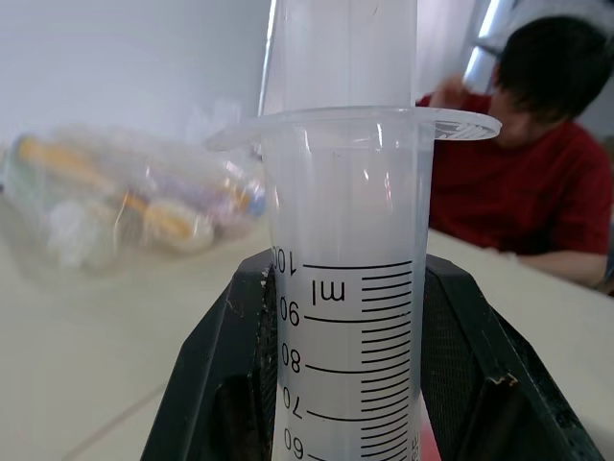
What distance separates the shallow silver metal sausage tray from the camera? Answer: not visible
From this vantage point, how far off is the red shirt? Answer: approx. 85.7 centimeters
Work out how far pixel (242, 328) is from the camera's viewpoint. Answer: approx. 6.5 centimeters
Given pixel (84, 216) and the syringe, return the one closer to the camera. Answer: the syringe
